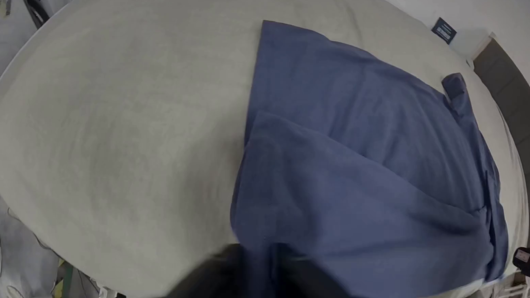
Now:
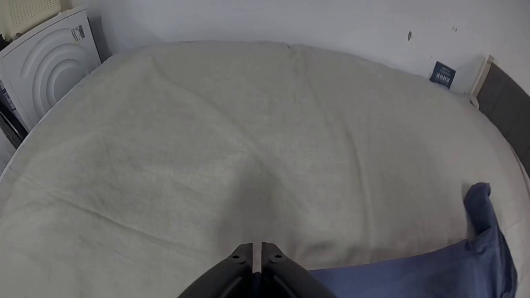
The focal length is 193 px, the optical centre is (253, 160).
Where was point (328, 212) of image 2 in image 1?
[331, 25]
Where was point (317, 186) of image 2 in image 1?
[324, 15]
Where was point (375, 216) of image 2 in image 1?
[364, 40]
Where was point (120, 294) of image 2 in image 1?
[173, 37]
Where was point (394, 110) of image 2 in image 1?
[387, 18]
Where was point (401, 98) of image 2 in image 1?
[396, 18]
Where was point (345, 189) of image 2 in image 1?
[342, 23]
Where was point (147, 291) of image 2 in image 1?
[199, 33]
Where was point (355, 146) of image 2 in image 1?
[351, 14]
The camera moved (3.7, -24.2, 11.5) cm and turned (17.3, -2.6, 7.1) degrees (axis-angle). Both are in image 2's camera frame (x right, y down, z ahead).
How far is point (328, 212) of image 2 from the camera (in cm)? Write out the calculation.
Match in image 1: (331, 25)
Lens distortion: too large to triangulate
Estimated depth ~ 23.3 cm
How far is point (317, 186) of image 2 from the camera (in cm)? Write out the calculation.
Match in image 1: (324, 15)
Lens distortion: too large to triangulate
Estimated depth ~ 25.7 cm
